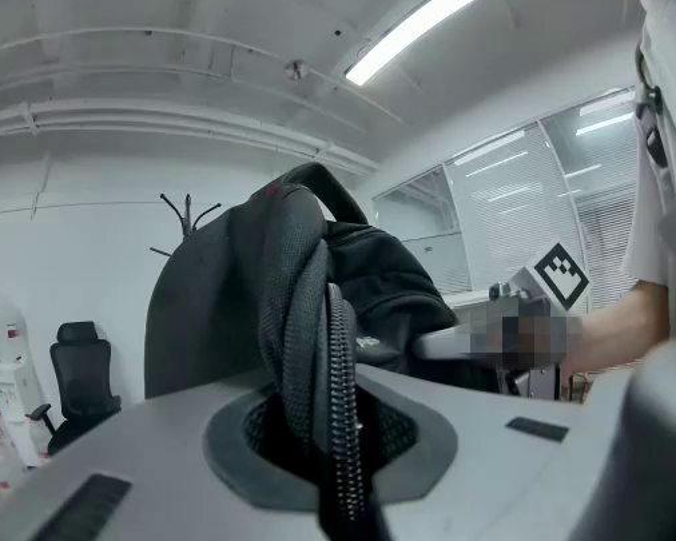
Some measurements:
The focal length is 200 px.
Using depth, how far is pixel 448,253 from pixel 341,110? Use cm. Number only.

238.8

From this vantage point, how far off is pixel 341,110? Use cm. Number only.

237.5

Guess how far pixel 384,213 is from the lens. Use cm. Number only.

275.7

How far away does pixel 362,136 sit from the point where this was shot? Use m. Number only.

2.747

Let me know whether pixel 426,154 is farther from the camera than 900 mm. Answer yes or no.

Yes

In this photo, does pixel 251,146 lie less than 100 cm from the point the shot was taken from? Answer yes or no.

No

